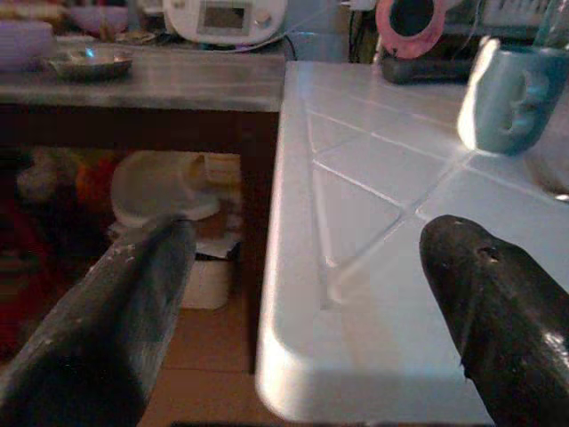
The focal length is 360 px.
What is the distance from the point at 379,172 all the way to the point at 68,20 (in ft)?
2.989

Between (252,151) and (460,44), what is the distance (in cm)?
50.1

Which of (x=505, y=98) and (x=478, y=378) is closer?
(x=478, y=378)

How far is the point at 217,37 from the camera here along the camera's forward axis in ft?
2.567

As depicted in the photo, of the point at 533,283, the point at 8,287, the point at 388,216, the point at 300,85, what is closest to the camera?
the point at 533,283

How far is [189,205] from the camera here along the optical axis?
3.055 ft

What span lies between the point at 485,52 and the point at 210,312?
92.0 centimetres

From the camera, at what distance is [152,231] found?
0.262ft

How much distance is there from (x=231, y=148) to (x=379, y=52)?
40.5cm

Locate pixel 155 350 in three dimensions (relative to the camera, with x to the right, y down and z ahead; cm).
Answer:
(-2.7, 2.8, 7.4)

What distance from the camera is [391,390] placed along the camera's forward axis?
0.140 meters

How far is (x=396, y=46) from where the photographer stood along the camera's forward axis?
68.8 cm

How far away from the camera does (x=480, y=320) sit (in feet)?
0.241

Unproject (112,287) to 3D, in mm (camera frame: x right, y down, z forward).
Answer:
(-31, 13, 64)

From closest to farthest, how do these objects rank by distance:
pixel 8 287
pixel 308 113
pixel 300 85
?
pixel 308 113 < pixel 300 85 < pixel 8 287

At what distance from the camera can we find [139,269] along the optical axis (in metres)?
0.068

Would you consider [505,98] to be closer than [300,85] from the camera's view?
Yes

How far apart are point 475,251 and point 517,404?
29 millimetres

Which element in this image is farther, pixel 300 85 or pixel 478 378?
pixel 300 85

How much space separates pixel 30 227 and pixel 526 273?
110.8cm

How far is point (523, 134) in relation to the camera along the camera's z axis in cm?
31.5

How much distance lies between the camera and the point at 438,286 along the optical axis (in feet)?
0.302

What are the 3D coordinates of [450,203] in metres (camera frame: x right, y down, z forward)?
(0.116, -0.007, 0.258)
